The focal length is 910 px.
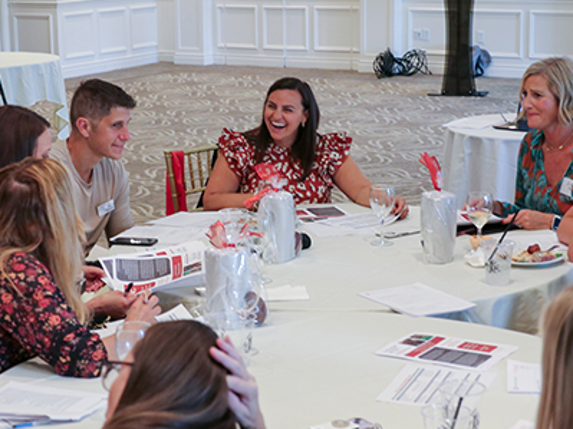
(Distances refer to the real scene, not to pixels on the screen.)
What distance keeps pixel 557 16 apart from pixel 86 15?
20.9ft

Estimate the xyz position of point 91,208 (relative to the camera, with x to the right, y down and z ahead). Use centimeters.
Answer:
(-78, -2, 364)

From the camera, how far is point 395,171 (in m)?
7.16

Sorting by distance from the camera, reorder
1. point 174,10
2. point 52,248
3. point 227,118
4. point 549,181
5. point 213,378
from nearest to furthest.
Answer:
point 213,378, point 52,248, point 549,181, point 227,118, point 174,10

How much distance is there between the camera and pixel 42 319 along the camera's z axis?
1992mm

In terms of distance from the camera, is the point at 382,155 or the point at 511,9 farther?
the point at 511,9

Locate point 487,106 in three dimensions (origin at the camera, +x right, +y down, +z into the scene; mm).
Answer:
(2154, -1154, 9700)

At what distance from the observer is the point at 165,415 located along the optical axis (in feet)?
3.61

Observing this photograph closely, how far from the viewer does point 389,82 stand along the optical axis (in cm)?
1177

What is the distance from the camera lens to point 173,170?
4.11 m

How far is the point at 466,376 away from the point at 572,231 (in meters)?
1.29

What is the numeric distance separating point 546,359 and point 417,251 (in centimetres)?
175

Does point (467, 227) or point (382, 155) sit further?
point (382, 155)

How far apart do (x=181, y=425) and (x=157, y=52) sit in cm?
1364

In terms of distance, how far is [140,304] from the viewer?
2249mm

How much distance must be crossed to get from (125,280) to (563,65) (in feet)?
7.35

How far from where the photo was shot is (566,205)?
3.72m

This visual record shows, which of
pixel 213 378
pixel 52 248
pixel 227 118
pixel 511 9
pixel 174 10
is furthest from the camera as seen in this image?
pixel 174 10

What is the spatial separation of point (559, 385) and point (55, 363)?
3.90 ft

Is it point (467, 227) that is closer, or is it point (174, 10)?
point (467, 227)

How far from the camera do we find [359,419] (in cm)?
179

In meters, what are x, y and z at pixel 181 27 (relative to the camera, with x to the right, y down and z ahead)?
(-1.60, -2.86, 13.91)

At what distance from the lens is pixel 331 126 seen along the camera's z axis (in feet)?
29.2
